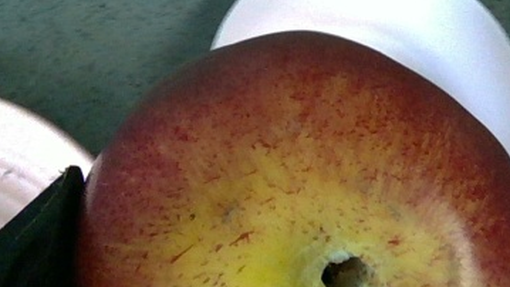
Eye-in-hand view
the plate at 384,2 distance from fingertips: 16.2 centimeters
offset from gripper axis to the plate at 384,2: right 5.3 centimeters; down 2.8 centimeters
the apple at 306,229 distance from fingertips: 3.1 centimeters
